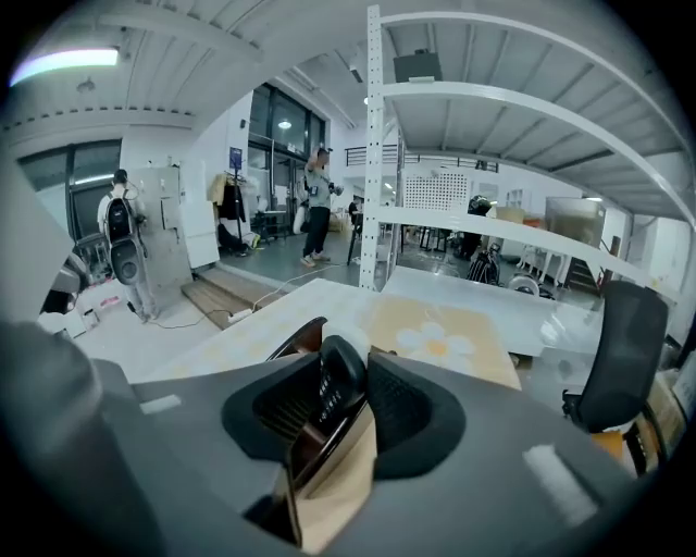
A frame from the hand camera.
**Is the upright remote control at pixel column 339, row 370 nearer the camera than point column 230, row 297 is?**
yes

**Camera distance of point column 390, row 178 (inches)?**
roughly 201.7 inches

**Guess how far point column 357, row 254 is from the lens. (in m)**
roughly 2.688 metres

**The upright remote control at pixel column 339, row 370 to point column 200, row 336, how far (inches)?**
roughly 68.9 inches

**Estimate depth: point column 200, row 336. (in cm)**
roughly 115.7 centimetres

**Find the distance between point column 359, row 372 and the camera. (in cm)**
roughly 9.9 centimetres

